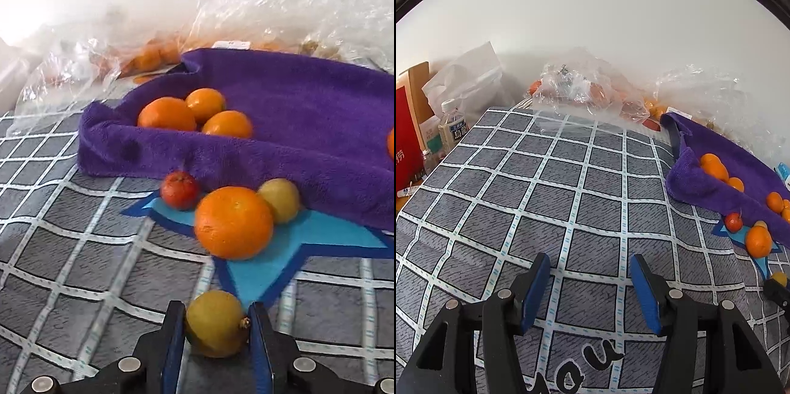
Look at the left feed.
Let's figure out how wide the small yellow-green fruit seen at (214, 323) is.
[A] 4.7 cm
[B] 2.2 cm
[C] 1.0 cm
B
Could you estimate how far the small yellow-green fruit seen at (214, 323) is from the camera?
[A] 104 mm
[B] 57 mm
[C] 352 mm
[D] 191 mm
A
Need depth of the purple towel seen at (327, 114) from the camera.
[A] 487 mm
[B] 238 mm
B
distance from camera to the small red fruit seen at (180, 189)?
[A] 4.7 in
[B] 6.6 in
B
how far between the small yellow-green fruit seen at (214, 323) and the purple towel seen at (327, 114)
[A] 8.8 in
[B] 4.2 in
A
